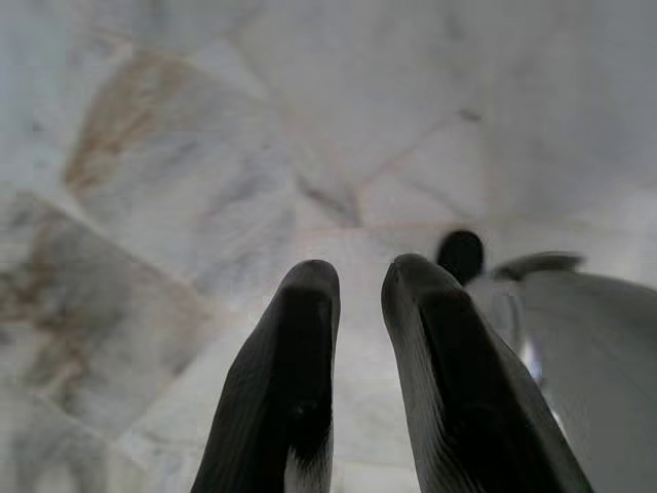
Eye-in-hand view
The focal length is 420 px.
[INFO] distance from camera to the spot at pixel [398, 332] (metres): 0.09
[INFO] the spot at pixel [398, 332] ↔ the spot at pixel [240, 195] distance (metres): 0.64
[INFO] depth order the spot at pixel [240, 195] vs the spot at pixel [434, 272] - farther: spot at pixel [240, 195]
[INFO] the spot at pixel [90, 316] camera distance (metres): 0.82
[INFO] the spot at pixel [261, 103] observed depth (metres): 0.68
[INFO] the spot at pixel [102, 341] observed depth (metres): 0.81
